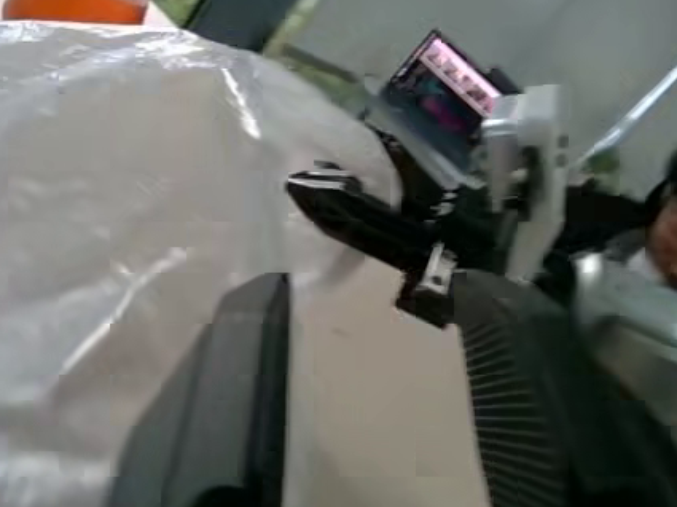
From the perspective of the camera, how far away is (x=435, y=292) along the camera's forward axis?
26.3 cm

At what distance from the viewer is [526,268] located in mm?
266

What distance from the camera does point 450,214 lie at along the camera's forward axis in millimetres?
267

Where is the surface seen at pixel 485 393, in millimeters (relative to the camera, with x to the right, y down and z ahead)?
(20, 19, 87)

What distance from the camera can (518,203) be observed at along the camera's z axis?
0.262 meters

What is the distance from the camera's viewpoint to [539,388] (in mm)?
72

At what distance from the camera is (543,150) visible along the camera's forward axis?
25.7 centimetres

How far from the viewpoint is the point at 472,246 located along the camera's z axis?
267 millimetres

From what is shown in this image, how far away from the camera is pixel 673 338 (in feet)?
0.946

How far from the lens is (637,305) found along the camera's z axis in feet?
1.017
